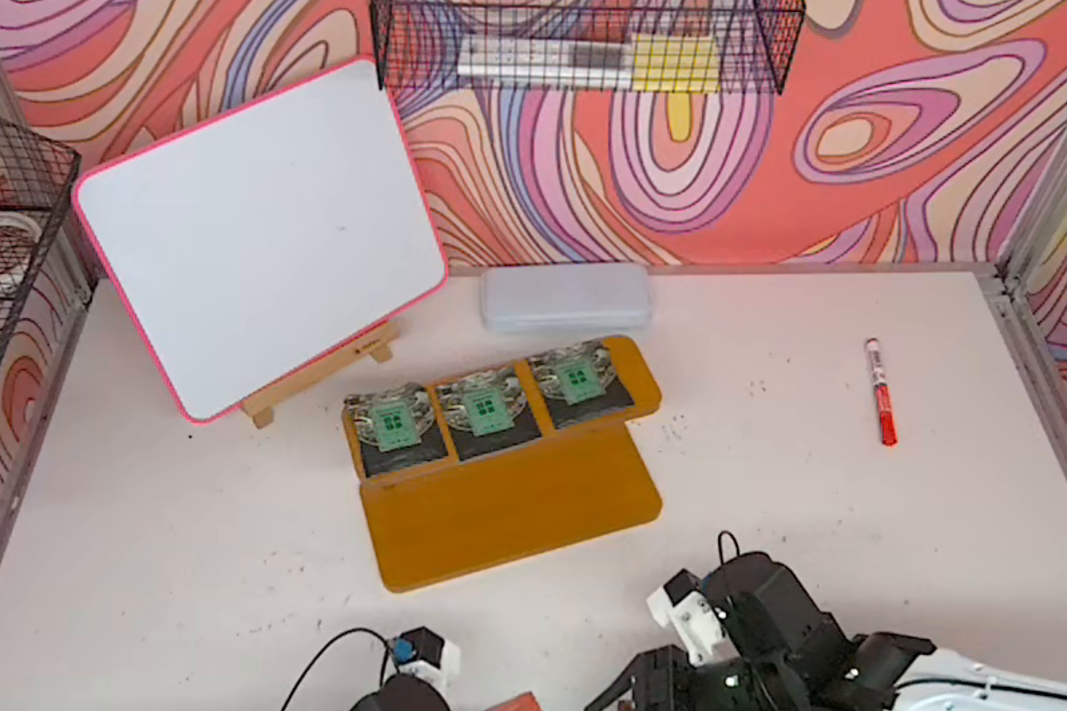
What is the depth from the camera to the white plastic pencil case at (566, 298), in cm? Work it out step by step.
Edge pixels: (479, 298), (653, 298)
Actual size ≈ 21.1 cm
Size in the image = 653 - 479 = 174 px
Focal length ≈ 980 px
Depth = focal length × actual size / size in the image = 980 × 21.1 / 174 = 118.8 cm
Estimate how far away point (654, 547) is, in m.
0.986
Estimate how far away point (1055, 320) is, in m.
1.199
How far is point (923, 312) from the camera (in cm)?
119.8
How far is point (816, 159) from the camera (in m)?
1.146
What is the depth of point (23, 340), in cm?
114.1
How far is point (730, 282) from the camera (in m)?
1.198
